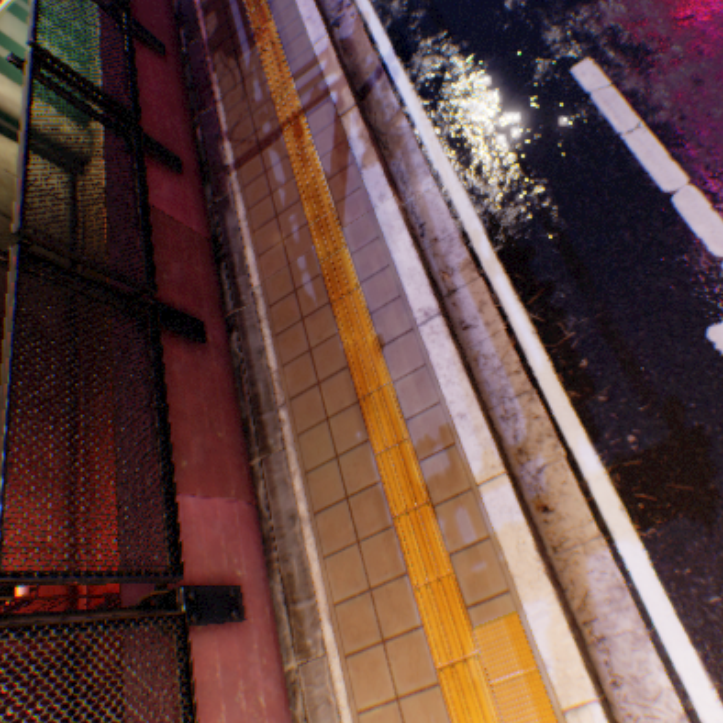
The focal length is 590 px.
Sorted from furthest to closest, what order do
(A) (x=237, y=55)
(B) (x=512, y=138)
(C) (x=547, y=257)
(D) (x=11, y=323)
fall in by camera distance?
1. (A) (x=237, y=55)
2. (B) (x=512, y=138)
3. (C) (x=547, y=257)
4. (D) (x=11, y=323)

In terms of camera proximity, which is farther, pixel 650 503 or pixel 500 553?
pixel 500 553

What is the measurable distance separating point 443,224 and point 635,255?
1727mm

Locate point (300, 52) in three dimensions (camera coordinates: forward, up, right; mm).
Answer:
(6887, 3774, -736)

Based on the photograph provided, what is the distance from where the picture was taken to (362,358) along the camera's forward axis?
5.06 m

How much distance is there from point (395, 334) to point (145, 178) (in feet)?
9.60

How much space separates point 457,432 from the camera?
4.39 metres

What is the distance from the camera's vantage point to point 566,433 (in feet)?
13.6

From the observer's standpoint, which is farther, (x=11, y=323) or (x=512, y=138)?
(x=512, y=138)

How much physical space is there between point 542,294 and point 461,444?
1.35 m

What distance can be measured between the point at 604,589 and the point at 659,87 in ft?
12.6

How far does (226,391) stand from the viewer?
554 cm

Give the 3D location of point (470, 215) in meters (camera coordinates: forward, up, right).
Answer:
(5.11, 1.32, 0.99)

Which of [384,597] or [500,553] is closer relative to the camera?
[500,553]

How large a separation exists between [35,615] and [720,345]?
4.31 m

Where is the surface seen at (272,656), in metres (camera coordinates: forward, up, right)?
(4.56, -2.12, -0.63)

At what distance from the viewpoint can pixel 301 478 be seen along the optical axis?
506cm

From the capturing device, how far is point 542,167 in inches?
191

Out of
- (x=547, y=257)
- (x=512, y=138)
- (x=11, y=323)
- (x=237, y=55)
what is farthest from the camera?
(x=237, y=55)

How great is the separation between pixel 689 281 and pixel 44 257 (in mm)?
4506

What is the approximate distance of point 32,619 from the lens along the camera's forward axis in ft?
10.8

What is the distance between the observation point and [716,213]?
3.95 meters

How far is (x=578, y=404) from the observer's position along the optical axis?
4.15 metres
